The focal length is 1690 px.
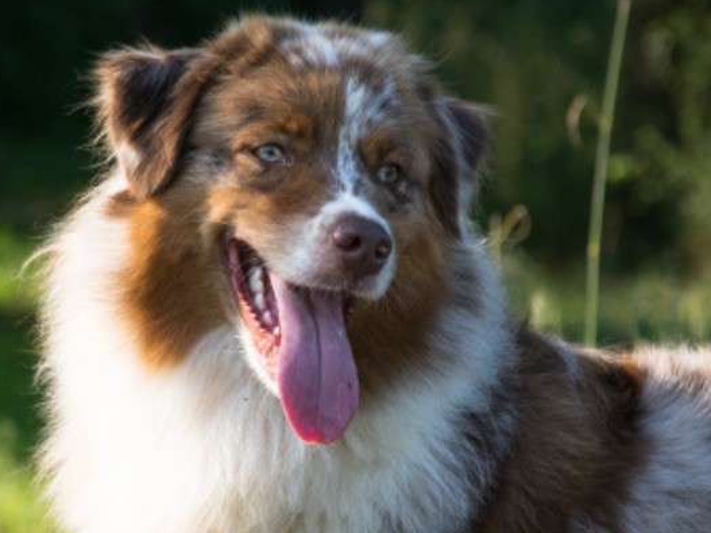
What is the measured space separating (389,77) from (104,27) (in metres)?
13.6

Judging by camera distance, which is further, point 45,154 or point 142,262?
point 45,154

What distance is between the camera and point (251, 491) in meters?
3.71

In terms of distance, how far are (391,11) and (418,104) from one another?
50.9ft

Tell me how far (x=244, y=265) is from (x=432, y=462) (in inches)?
24.4

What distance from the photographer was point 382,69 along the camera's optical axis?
13.1 ft

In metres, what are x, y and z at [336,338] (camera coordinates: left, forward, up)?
(0.04, 3.71, -0.16)

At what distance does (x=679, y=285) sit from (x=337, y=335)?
10.4 metres

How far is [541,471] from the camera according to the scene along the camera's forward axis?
381 centimetres

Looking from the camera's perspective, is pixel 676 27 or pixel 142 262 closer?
pixel 142 262

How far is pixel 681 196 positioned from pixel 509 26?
3108 millimetres

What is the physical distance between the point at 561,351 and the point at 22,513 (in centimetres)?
424

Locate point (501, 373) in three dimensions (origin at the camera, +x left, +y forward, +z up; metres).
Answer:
(-0.34, 3.95, -0.25)

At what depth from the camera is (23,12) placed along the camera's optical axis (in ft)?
51.9

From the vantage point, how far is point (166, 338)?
151 inches

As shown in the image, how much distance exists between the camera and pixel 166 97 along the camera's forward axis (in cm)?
400

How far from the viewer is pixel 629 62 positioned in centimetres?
1858

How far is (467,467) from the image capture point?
377cm

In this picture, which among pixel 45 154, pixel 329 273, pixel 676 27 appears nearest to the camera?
pixel 329 273

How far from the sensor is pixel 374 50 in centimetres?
406

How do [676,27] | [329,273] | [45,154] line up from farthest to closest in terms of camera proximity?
[45,154] → [676,27] → [329,273]

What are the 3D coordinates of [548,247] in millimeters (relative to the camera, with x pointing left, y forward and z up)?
(-1917, 16800, 187)

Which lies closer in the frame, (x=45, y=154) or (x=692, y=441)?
(x=692, y=441)
